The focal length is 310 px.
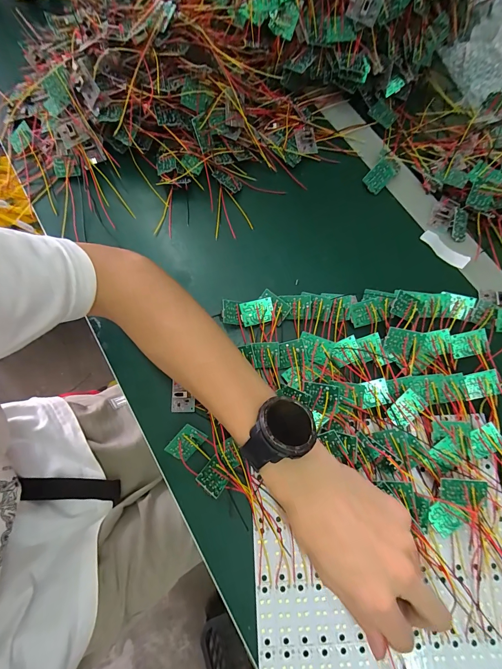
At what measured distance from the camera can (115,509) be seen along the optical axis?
1.302ft

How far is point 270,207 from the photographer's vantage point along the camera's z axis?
0.386m

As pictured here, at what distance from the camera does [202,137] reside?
356mm

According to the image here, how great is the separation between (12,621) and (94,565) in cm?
8.3

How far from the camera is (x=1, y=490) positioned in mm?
296

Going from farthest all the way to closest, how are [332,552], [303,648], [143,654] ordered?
[143,654] → [303,648] → [332,552]

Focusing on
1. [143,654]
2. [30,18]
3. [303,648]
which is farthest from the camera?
[143,654]

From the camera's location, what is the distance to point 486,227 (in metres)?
0.381

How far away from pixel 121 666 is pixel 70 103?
4.201 feet

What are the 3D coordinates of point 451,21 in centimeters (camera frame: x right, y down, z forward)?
(25.8, -40.3, 39.8)

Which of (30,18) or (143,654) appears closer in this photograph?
(30,18)

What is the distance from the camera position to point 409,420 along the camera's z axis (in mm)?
306

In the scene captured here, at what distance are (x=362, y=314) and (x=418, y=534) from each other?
20.5cm

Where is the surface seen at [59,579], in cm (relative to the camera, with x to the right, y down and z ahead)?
(-21.8, 27.8, 35.1)

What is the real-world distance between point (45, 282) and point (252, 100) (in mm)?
352

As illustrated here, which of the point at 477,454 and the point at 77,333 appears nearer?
the point at 477,454

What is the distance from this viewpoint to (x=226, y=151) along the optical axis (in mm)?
383

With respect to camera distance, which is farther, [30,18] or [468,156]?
[30,18]

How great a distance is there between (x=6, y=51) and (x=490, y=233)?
0.721 meters

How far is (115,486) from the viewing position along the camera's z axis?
404 millimetres

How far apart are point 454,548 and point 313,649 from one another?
0.500 ft

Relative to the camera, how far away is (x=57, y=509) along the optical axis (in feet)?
1.241

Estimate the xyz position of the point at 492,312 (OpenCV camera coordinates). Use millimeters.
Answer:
(261, -24, 334)
